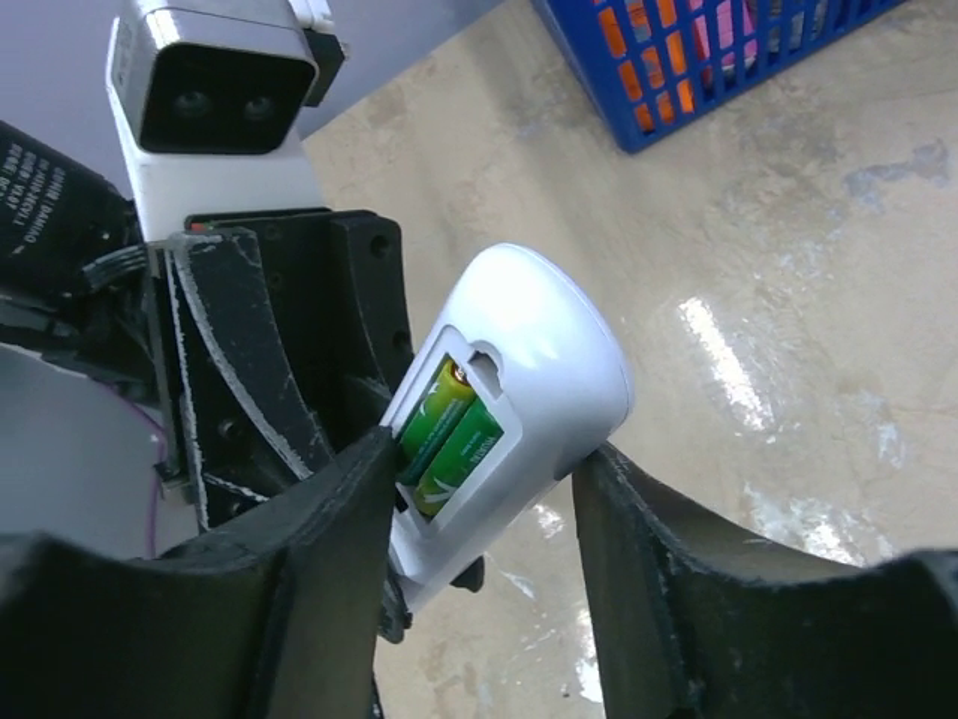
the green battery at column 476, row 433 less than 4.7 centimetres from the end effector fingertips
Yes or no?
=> yes
